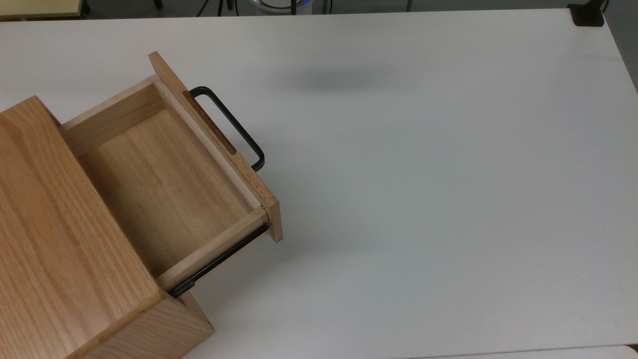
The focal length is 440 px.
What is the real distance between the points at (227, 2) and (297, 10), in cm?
10.1
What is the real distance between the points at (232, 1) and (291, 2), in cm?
9.0
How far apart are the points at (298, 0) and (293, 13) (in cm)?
2.3
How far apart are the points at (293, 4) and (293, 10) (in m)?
0.010
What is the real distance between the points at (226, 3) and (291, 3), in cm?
9.6
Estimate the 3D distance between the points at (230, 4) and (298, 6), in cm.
10.0
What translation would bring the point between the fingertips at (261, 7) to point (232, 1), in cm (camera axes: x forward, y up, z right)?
-0.7, 0.6, -4.2
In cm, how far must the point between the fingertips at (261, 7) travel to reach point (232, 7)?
4.4
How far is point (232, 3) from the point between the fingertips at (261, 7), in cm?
4.4
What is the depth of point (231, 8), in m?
0.652
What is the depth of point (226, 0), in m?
0.638
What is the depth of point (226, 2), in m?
0.647
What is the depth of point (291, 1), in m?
0.634
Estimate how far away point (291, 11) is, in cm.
65.0
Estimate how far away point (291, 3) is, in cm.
63.7
